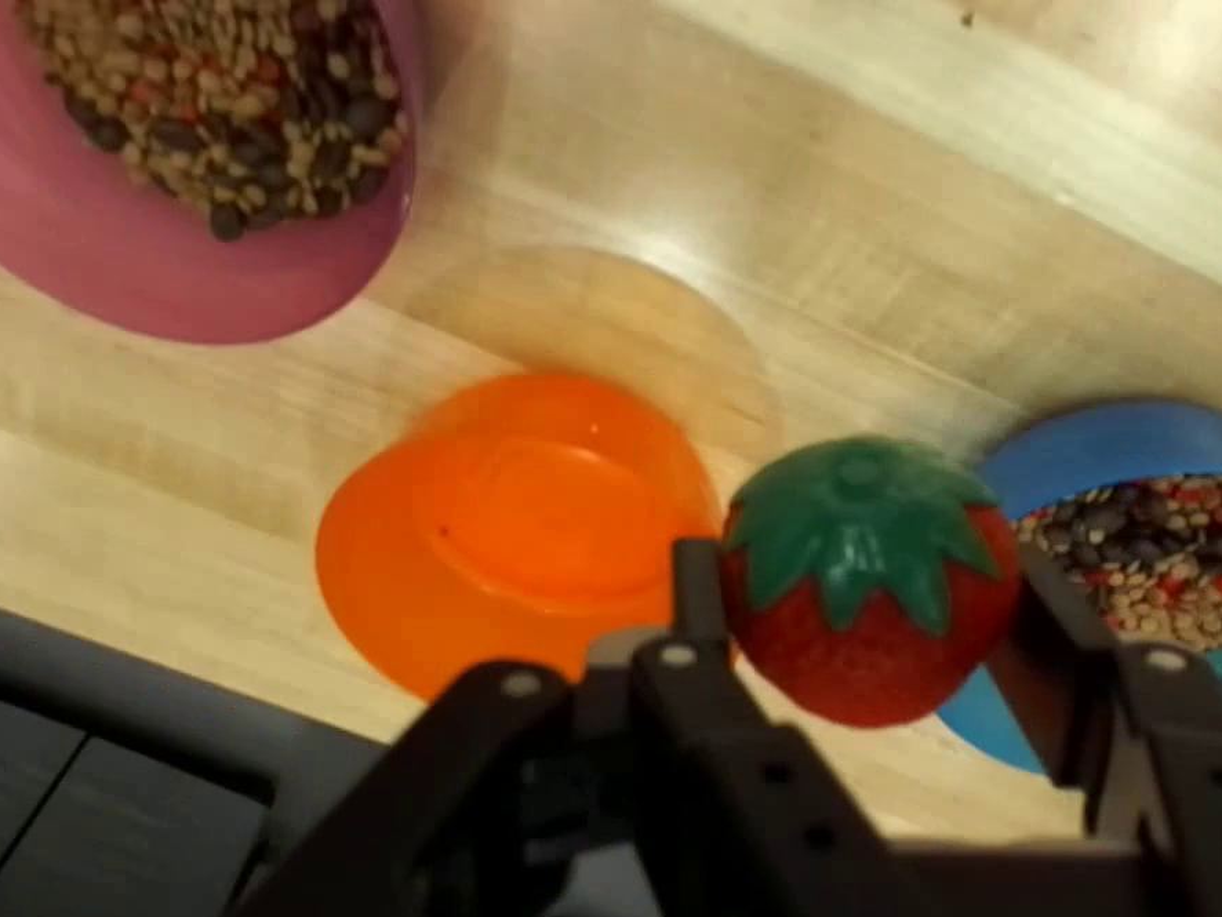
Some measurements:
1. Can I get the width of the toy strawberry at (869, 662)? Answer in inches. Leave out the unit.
1.7
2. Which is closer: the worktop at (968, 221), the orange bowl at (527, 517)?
worktop
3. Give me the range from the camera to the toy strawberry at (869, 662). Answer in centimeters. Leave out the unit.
13.8
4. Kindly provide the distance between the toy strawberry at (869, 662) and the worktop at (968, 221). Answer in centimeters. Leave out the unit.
14.8
